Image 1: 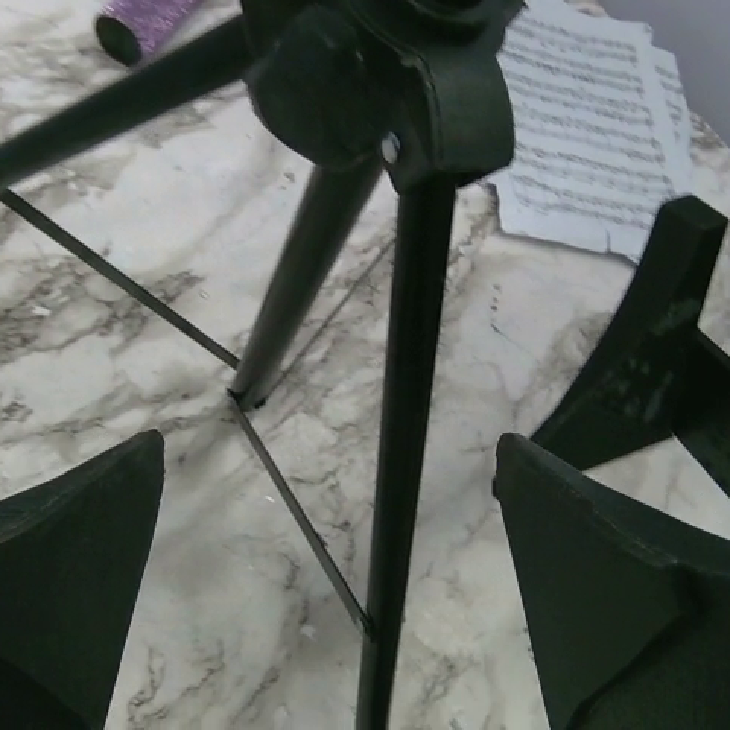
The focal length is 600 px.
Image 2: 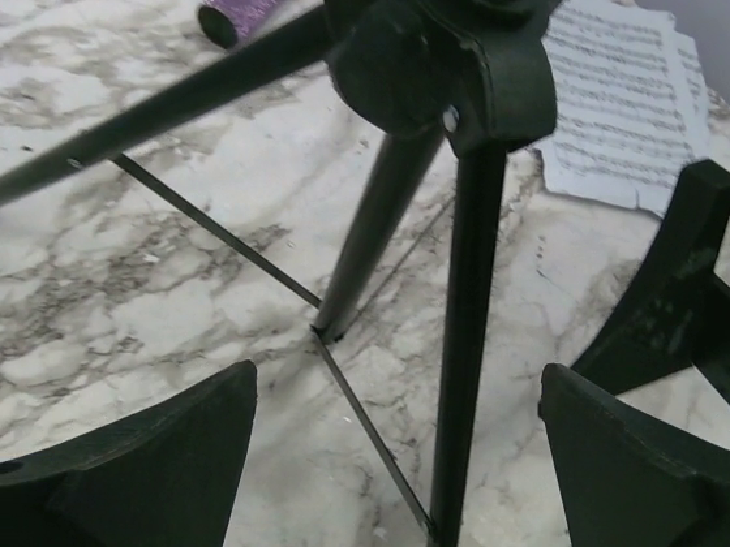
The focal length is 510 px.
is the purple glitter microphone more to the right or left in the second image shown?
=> left
